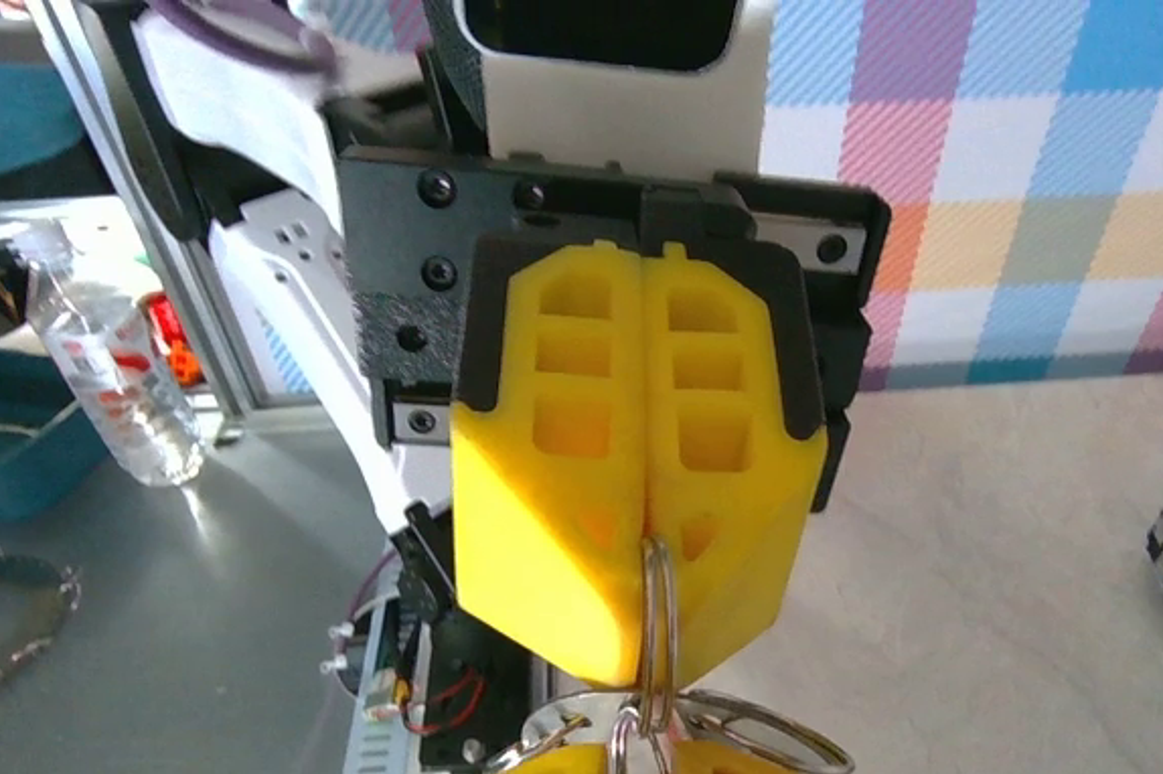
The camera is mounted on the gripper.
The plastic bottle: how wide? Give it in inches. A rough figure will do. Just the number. 3
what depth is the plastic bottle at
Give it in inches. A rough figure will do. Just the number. 23
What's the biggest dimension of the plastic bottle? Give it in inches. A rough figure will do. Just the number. 9
